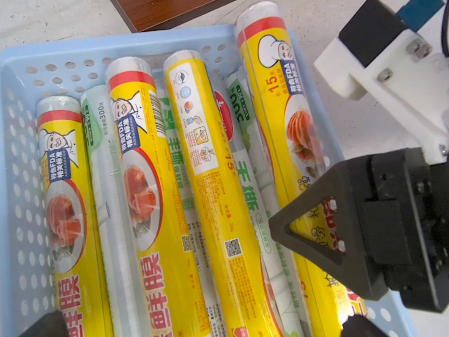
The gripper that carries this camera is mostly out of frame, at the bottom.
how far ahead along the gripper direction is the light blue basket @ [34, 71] 0.176 meters
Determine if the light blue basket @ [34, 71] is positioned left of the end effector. Yes
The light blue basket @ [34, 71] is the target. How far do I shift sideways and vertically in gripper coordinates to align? Left 0.140 meters, up 0.050 meters
